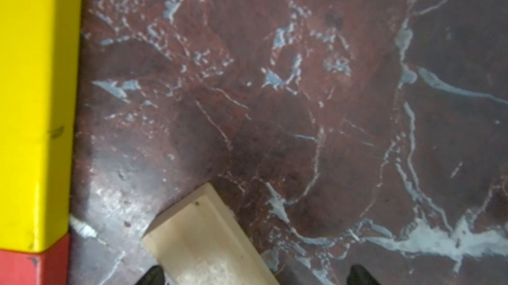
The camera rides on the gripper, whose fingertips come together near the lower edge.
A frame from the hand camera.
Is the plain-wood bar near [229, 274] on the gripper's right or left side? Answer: left
